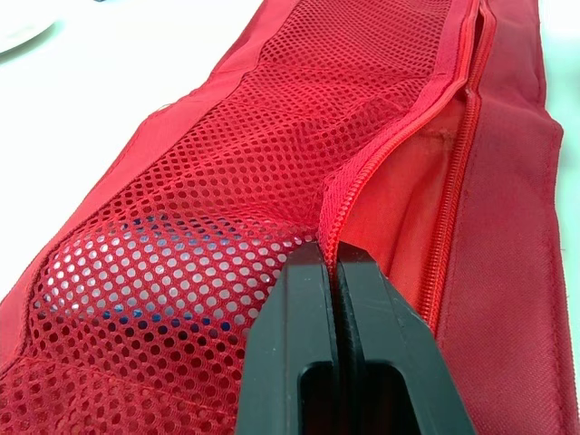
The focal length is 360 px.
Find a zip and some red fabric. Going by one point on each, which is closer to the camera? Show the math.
Zip: at (433, 275), depth ≈ 10.6 cm
Red fabric: at (321, 133), depth ≈ 13.5 cm
Compare the depths: 10.6 < 13.5
Closer: zip
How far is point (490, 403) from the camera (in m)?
0.08
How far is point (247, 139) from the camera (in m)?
0.13
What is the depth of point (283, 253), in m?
0.10
